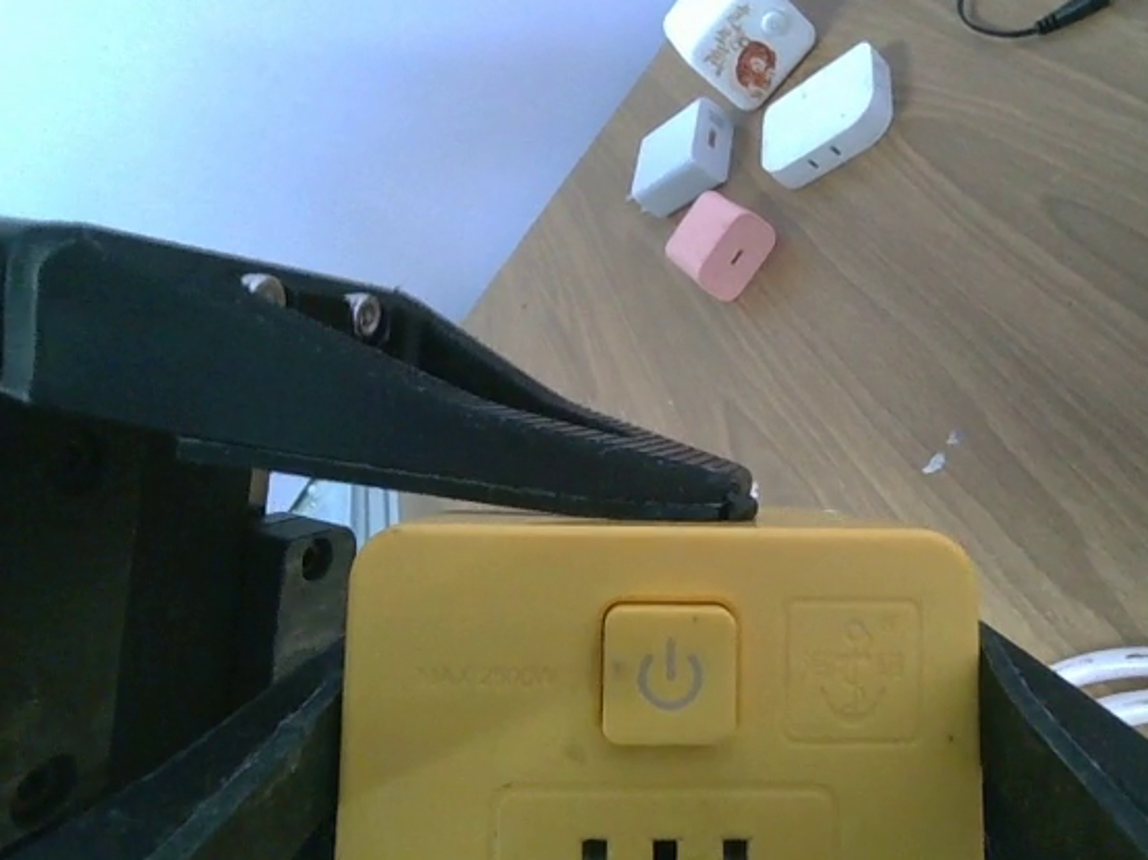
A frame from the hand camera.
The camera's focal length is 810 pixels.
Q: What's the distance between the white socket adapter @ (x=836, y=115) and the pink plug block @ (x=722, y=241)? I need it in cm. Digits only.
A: 7.6
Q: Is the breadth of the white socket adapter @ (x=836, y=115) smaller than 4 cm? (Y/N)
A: N
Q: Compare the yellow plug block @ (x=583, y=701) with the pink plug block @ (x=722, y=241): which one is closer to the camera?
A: yellow plug block
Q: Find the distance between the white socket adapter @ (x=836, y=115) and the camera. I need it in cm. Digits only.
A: 36.8
